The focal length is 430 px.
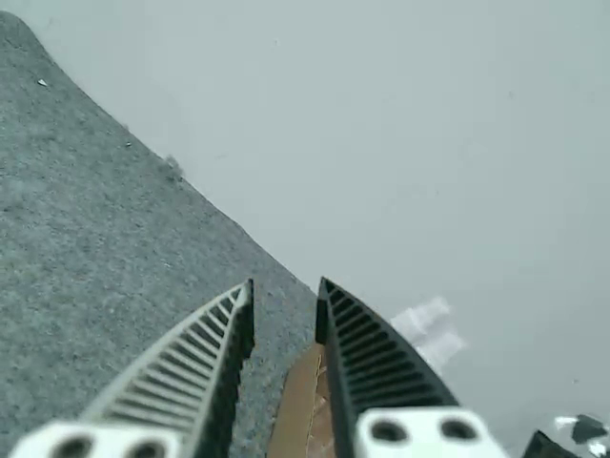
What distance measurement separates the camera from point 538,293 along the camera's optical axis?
1.541 ft

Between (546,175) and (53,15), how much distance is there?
48.8 cm

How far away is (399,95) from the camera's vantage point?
16.50 inches

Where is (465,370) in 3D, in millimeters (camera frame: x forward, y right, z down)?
(524, 199, 171)

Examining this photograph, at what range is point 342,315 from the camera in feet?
0.381

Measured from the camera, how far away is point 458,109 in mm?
414

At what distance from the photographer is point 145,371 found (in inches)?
3.39

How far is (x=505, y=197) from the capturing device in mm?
436

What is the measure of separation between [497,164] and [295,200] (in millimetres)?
206

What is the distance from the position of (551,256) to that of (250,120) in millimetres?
343

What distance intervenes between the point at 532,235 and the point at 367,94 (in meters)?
0.221

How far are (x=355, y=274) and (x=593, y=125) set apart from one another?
27.2 centimetres

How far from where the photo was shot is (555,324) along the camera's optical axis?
1.579 ft

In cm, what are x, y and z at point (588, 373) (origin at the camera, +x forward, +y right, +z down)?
(50.1, 33.4, 16.8)

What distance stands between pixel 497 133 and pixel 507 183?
0.052 m

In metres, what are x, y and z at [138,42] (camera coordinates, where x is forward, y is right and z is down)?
(0.436, -0.160, -0.185)

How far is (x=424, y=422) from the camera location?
2.92 inches

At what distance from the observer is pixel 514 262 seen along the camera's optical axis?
1.513 ft
